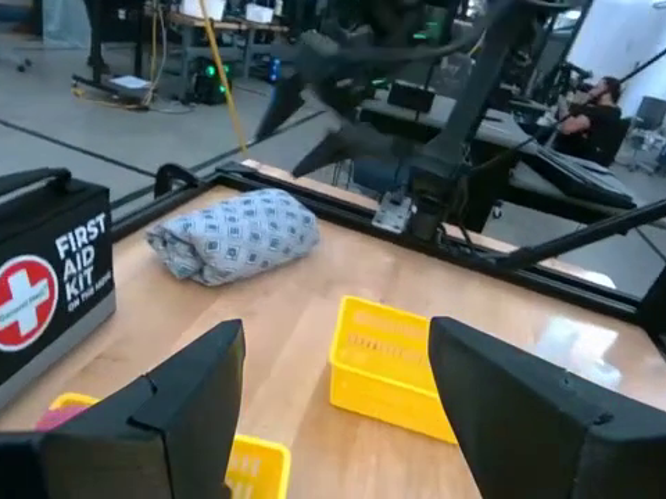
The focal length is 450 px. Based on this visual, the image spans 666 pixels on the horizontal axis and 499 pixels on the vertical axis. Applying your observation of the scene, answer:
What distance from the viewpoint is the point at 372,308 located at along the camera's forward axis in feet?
1.533

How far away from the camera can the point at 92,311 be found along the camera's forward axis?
0.381 meters

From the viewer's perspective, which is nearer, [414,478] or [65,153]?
[414,478]

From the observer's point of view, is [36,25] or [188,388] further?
[36,25]

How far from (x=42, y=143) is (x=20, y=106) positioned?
32.38 inches

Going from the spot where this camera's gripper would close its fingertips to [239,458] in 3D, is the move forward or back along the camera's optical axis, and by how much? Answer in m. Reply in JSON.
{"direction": "forward", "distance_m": 0.173}

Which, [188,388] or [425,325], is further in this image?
[425,325]

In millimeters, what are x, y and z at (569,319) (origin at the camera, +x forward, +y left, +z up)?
(679, -342, -102)

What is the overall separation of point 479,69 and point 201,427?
666mm

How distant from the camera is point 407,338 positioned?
18.69 inches

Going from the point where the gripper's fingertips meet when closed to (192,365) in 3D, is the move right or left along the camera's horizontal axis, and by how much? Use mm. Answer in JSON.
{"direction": "left", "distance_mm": 25}

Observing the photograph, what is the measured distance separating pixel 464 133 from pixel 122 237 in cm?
50.0

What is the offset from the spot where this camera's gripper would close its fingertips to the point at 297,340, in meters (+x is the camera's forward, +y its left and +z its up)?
(0.366, 0.039, -0.077)

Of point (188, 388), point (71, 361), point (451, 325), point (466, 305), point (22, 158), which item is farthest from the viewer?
point (22, 158)

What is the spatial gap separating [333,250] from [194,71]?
4.587 metres

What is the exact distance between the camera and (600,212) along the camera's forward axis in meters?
1.060

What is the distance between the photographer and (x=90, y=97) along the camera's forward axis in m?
3.866

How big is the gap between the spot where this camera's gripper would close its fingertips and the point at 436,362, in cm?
2.4

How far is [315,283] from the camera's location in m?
0.585

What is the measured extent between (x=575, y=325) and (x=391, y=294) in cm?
27.9

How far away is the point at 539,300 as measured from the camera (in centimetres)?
71.5

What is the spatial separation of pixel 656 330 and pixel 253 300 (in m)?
0.599

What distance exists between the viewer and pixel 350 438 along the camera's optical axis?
0.380 metres

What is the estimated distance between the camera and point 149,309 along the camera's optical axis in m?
0.452

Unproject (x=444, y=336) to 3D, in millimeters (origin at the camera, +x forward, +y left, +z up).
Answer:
(99, -24, -19)

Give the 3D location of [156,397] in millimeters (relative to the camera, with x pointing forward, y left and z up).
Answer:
(64, 26, -22)

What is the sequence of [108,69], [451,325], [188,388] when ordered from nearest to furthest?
[188,388], [451,325], [108,69]
